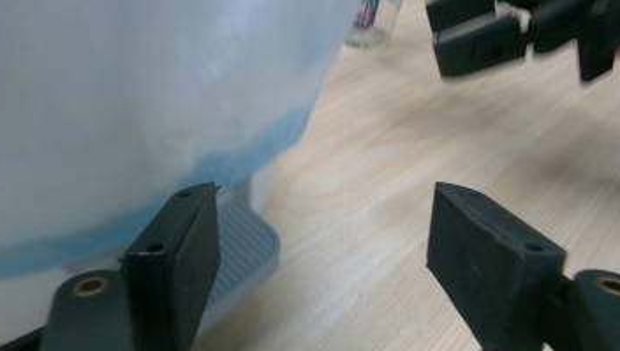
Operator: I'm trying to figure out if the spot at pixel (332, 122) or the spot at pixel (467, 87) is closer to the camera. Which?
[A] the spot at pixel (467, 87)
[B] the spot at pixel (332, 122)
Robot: B
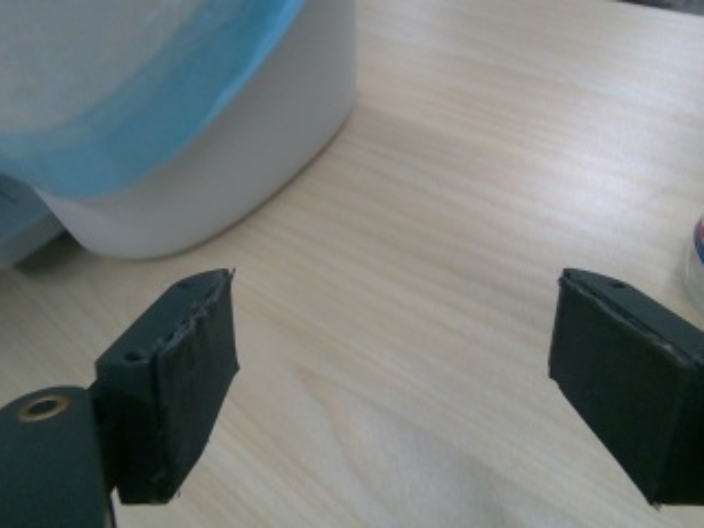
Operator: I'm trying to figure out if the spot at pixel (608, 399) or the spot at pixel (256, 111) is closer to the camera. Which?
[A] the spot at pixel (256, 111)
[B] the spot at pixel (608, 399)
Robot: B
